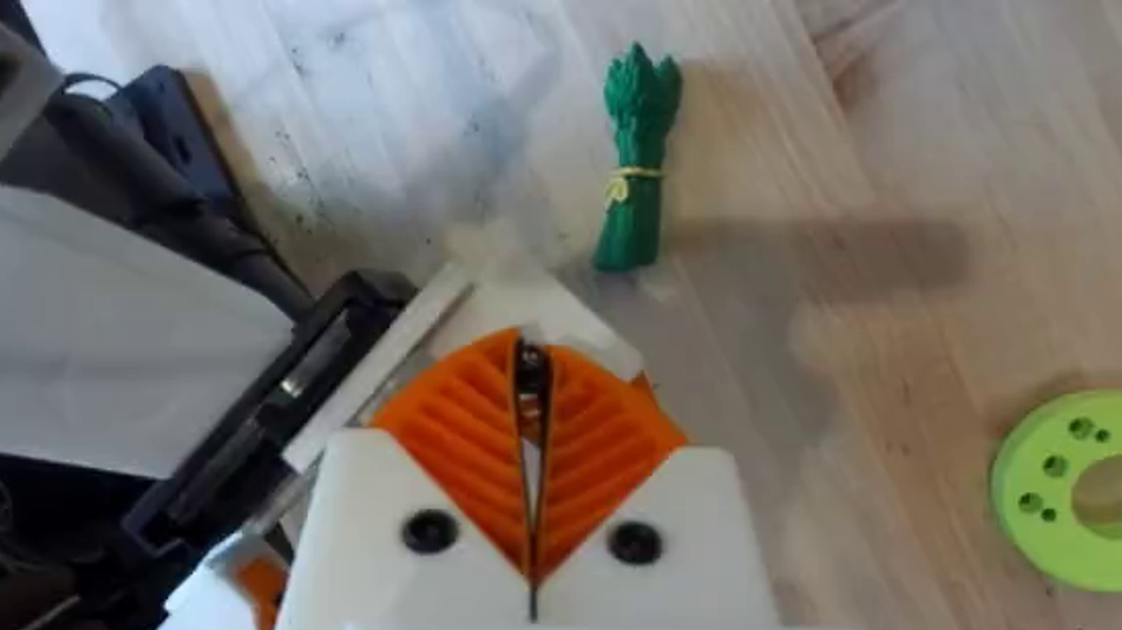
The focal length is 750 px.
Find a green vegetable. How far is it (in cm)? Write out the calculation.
Position in the image: (636, 152)
Edge pixels: (631, 269), (644, 49)
Size in the image = sqrt((644 - 631)^2 + (269 - 49)^2) = 220 px
Physical size: about 9.8 cm
Depth = focal length * physical size / size in the image = 750 * 9.8 / 220 = 33.4 cm
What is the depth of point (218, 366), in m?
0.199
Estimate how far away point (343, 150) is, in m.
0.396
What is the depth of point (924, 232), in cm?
34.2
